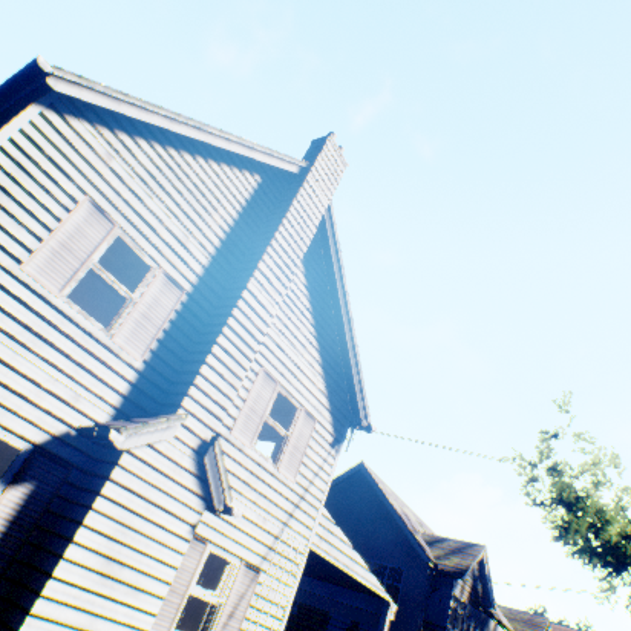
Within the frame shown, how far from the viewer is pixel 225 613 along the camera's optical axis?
9.83 metres

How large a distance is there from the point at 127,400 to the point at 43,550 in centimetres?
235

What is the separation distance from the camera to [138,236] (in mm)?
8756

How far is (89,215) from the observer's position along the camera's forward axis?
803 centimetres

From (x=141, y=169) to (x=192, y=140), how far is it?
1.47 metres

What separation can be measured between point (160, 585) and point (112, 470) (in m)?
2.10

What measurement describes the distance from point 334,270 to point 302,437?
169 inches

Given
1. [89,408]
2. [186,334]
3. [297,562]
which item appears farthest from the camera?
[297,562]

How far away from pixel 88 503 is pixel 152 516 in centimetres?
107

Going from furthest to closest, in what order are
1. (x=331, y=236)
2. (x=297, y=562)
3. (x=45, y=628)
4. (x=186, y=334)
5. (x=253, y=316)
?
(x=331, y=236)
(x=297, y=562)
(x=253, y=316)
(x=186, y=334)
(x=45, y=628)

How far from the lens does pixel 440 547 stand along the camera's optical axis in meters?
26.5

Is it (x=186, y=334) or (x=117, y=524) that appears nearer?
(x=117, y=524)

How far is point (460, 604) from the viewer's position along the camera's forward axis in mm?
27016

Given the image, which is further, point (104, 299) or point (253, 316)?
point (104, 299)

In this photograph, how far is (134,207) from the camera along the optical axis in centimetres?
872

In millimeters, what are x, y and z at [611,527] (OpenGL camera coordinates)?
(16533, -11750, -27414)

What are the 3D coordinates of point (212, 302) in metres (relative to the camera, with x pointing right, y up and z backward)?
(-2.09, 0.29, -10.02)

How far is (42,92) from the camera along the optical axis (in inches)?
293

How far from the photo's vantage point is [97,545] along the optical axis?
730 centimetres

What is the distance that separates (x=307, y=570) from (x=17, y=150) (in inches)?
549

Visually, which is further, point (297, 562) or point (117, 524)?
point (297, 562)

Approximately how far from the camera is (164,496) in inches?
324

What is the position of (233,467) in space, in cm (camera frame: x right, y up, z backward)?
(-167, -308, -1024)
